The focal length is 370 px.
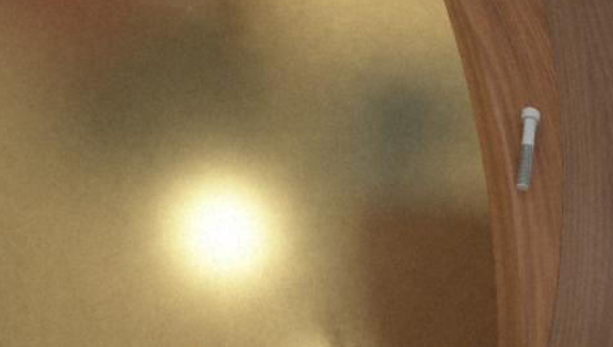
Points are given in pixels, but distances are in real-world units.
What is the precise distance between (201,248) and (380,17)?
1001 mm

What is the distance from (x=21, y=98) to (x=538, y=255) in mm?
1816

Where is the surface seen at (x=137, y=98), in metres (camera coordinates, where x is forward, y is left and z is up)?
(1.217, 0.592, 0.276)

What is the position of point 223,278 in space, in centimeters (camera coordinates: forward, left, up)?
(97.7, 22.7, -28.5)

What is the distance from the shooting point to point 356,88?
116.8cm

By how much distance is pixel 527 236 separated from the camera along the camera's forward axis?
14.5 centimetres

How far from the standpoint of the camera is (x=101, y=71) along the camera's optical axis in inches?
50.64

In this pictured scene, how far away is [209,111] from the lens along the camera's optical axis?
46.10 inches

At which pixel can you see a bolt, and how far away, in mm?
(528,123), 157 mm

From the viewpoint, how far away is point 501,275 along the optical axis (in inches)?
6.25

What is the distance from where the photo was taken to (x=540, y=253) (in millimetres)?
142

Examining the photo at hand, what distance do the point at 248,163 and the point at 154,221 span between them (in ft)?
1.09

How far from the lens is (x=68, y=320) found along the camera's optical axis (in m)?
0.95

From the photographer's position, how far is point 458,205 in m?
1.01
